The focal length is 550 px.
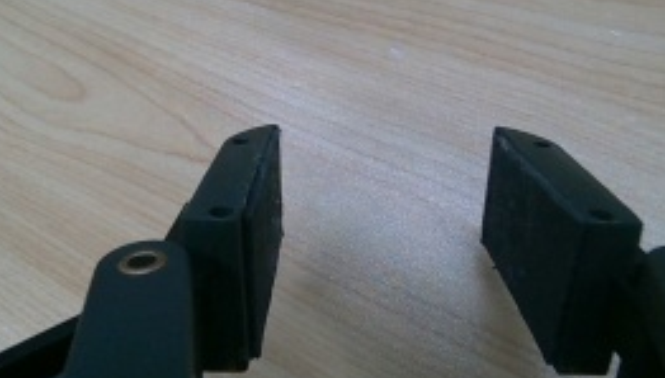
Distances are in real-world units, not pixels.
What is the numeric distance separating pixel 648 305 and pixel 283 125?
92mm

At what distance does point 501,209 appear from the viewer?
0.299 ft

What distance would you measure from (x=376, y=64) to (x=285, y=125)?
0.03 metres

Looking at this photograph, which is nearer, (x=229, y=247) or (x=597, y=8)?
(x=229, y=247)

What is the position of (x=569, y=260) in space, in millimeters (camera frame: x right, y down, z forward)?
(30, 9, 71)

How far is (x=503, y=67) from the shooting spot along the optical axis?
0.442 ft

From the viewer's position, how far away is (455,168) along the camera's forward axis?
12.3 centimetres

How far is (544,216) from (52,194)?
0.12 m

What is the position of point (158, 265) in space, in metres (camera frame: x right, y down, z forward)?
(-0.021, 0.009, 0.068)

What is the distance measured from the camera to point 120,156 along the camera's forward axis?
0.14 m

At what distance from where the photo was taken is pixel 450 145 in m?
0.13

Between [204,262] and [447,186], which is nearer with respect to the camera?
[204,262]

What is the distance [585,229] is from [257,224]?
0.04 m

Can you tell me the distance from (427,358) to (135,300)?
0.06m

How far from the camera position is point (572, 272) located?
0.07 metres

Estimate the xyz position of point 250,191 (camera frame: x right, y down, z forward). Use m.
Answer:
(-0.012, 0.000, 0.080)

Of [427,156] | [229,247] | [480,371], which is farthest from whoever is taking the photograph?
[427,156]

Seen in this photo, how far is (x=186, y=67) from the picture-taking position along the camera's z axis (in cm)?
15.1

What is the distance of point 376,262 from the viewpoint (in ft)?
0.38

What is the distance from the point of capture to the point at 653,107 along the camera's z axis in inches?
4.84

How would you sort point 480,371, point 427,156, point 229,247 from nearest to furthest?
point 229,247 → point 480,371 → point 427,156

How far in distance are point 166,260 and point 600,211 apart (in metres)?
0.06
